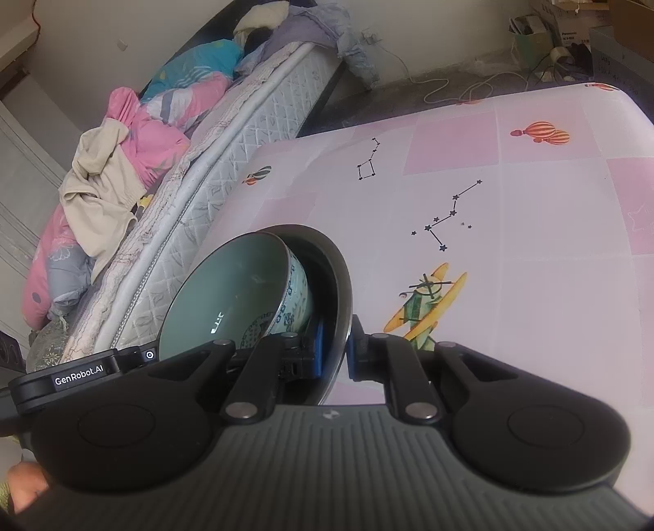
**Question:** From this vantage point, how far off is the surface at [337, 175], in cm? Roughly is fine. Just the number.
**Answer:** 36

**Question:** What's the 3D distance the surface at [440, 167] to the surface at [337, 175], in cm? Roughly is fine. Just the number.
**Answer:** 13

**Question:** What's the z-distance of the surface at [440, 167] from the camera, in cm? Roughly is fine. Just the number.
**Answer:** 28

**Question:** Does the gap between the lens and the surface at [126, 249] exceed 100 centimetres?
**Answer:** No.

